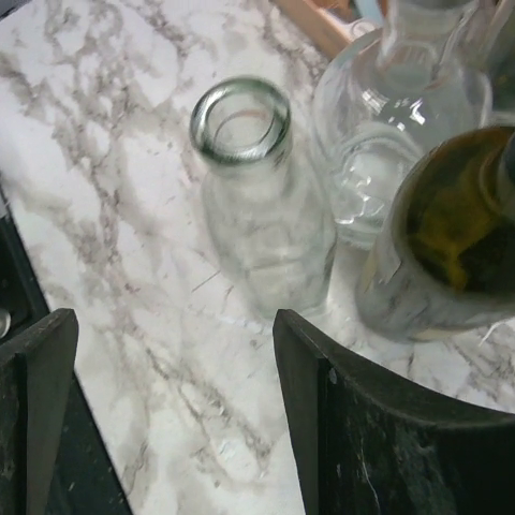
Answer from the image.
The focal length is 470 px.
- Leaving out the nearer of the bottle at <496, 236> and the marble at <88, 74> to the camera, is the marble the one left?
- Yes.
- Which side edge of the image, right or left, would the bottle at <496, 236> reach if pushed sideways along the longest route out?
- Left.
- If you tore the picture into two strips with a vertical tear separating the marble from the bottle at <496, 236>, which strip would the marble be on, the left or right strip?
- Left.
- If a function returns true when its first argument is farther from the camera, does `check(the marble, the bottle at <496, 236>)` return true?
- Yes.
- Could the gripper sweep through the whole left half of the photo and hit the marble?
- Yes.
